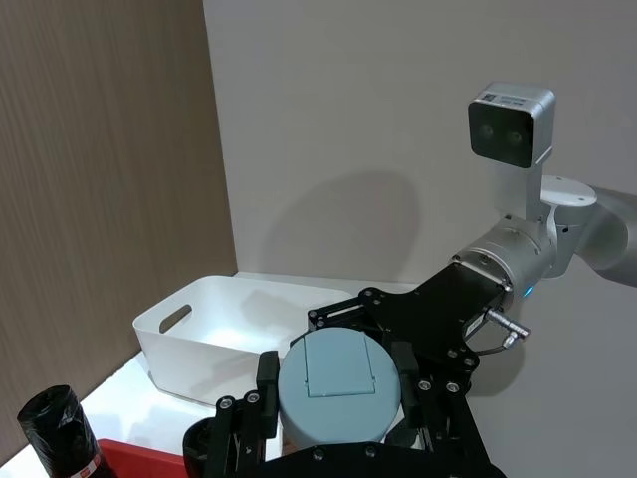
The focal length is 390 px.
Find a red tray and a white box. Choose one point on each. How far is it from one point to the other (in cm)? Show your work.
Red tray: at (133, 462), depth ≈ 40.5 cm
White box: at (204, 358), depth ≈ 52.0 cm
Gap across the image ≈ 8.3 cm
Depth gap = 52.0 − 40.5 = 11.5 cm
Total distance = √(gap across the image² + depth gap²) = √(8.3² + 11.5²) = 14.2 cm
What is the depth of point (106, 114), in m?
0.609
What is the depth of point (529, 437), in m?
0.877
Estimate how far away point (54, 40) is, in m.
0.521
